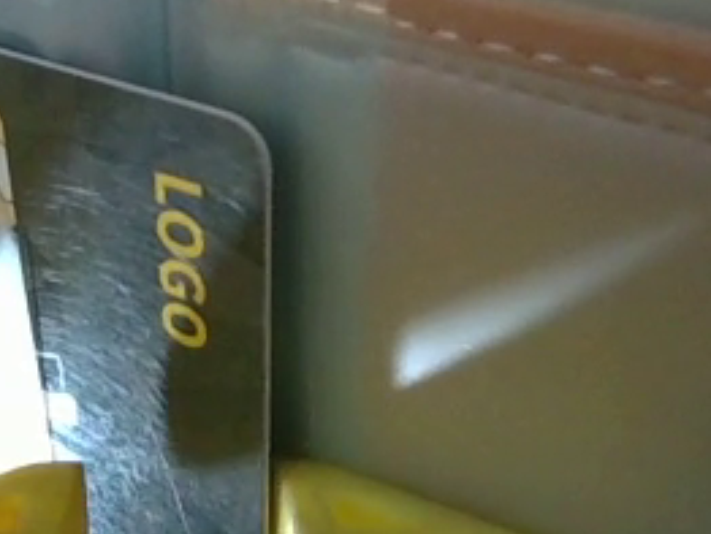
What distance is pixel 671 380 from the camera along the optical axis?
0.08 m

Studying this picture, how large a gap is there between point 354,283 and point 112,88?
2.3cm

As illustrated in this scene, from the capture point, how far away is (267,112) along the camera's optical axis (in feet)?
0.26

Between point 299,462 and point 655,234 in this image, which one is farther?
point 299,462

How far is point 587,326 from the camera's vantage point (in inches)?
3.00

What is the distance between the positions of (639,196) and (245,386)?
1.34 inches

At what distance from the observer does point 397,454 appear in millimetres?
89

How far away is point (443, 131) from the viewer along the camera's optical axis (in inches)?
2.88

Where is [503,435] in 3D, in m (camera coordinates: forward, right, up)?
(0.084, 0.010, -0.012)

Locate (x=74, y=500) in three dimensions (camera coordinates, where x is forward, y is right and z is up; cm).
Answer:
(8.4, -2.2, -1.8)

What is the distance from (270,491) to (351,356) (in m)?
0.01

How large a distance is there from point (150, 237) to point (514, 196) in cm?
2.8

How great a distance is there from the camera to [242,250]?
3.13 inches

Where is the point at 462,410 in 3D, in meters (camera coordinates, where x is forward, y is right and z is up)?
(0.084, 0.008, -0.011)

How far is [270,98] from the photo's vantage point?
0.254 feet

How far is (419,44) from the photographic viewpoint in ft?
0.23

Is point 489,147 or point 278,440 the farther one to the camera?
point 278,440

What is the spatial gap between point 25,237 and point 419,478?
3.8cm

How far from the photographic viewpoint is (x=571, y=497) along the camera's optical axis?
0.276 feet
